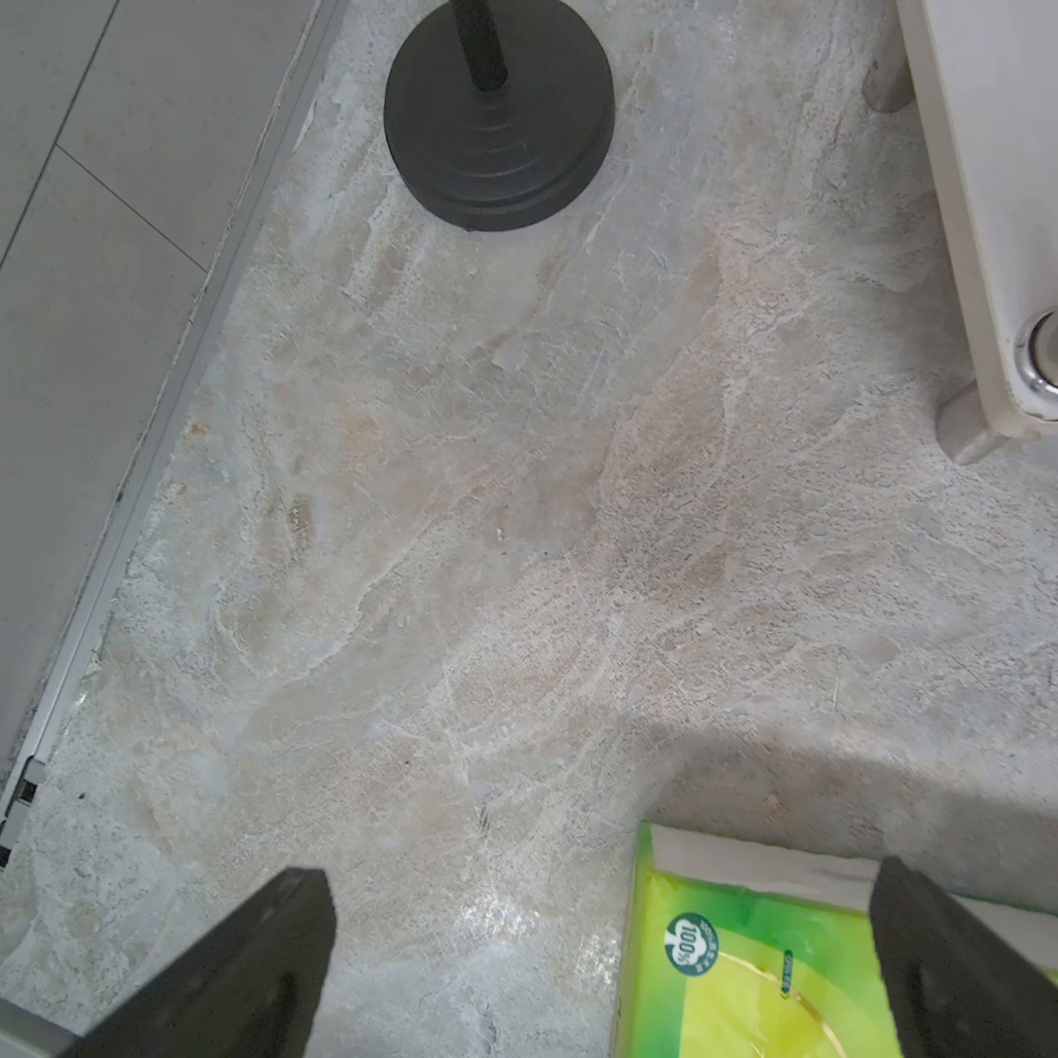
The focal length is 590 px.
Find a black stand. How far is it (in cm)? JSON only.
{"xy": [501, 93], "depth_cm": 27.1}
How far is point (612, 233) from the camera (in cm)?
27.9
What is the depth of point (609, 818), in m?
0.242
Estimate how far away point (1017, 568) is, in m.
0.242
